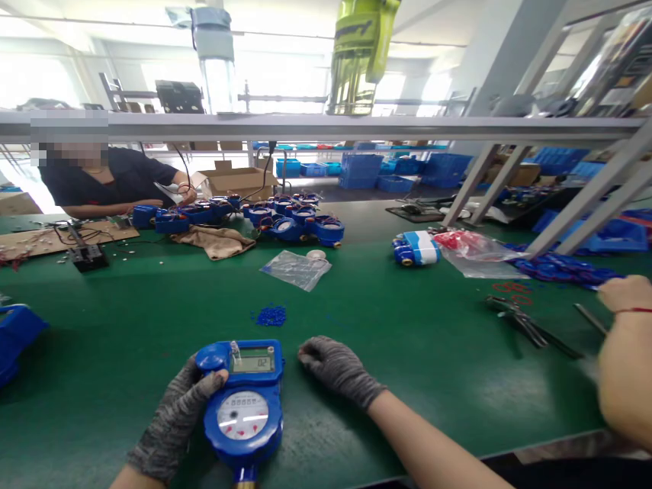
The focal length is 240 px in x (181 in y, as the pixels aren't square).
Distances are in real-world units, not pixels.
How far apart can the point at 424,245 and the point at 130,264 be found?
0.894 metres

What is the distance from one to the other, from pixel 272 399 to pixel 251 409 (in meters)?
0.029

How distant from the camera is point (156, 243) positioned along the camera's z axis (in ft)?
2.474

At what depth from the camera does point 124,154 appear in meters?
0.868

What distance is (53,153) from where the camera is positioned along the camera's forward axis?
0.695 meters

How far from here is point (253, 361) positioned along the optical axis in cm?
30.2

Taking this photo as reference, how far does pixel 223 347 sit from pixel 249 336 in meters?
0.161

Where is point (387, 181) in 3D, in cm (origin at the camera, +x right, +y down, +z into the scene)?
(129.3, -184.2, 567.6)

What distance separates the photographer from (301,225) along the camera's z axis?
827mm

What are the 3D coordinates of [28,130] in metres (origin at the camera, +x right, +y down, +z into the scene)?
(-1.042, -0.535, 0.648)

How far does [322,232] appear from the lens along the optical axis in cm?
82.0

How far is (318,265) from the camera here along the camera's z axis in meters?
0.672

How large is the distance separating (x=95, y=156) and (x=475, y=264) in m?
1.484

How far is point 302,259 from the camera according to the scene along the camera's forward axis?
0.688 meters

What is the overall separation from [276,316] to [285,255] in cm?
25.2

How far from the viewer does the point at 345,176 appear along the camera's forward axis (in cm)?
451.9

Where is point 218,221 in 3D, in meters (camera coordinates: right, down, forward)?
(-0.471, -0.132, 0.967)
